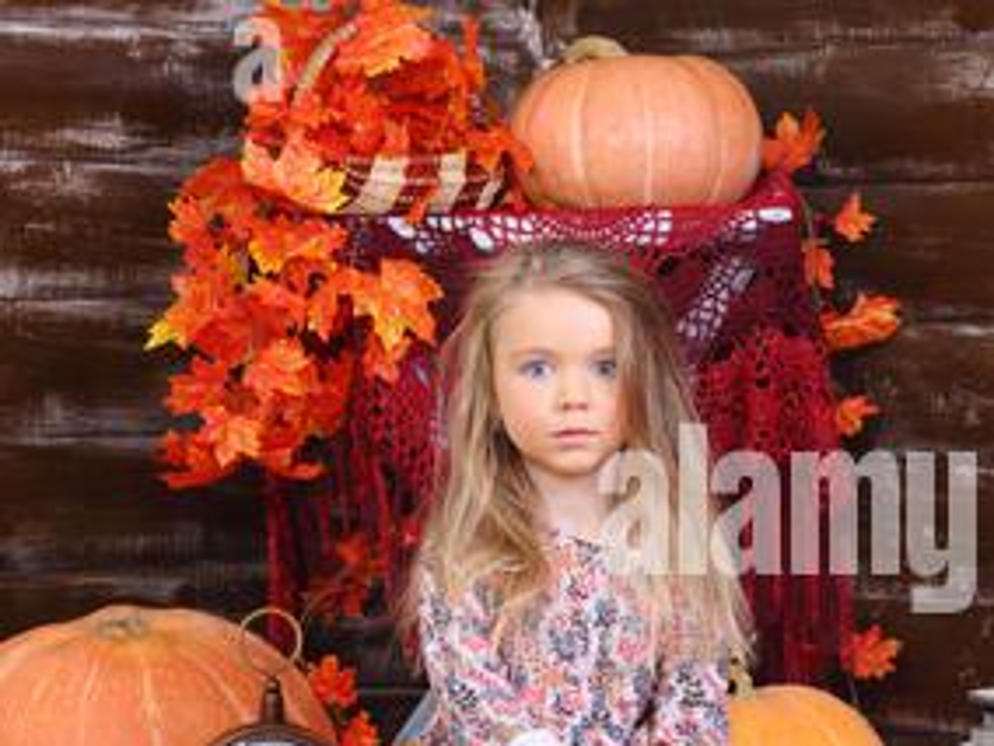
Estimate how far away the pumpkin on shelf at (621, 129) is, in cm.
444.1
